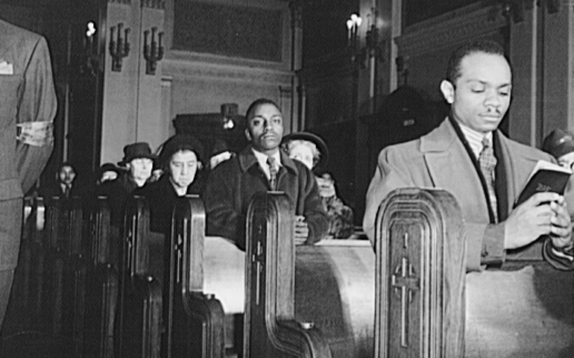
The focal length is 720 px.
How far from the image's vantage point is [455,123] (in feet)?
4.39

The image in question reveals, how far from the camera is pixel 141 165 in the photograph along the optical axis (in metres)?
3.95

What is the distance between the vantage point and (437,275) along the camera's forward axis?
0.90 meters

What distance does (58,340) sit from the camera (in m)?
2.63

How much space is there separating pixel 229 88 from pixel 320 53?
967 mm

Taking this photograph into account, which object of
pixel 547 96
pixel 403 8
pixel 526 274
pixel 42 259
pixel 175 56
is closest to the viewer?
pixel 526 274

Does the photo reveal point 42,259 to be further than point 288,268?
Yes

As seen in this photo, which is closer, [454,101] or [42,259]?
[454,101]

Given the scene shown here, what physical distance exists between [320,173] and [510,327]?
3.03 meters

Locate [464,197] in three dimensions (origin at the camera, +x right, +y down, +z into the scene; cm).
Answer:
(33, 3, 135)

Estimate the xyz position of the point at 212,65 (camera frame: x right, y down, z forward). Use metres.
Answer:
(-0.73, -1.11, 7.03)

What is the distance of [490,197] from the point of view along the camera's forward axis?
52.8 inches

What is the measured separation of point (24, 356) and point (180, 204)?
0.97 m

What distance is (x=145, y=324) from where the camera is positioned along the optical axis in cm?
185

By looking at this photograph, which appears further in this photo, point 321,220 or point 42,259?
point 42,259

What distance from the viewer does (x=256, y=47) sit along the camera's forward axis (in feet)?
23.9

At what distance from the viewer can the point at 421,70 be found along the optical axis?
208 inches

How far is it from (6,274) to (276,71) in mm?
6058

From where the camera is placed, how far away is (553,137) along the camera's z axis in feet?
11.4

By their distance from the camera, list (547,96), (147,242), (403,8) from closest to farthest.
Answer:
(147,242)
(547,96)
(403,8)

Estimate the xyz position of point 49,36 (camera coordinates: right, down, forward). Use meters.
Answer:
(-0.77, -0.46, 2.32)

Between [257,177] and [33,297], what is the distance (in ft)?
4.02

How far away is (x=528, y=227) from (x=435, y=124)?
12.0ft
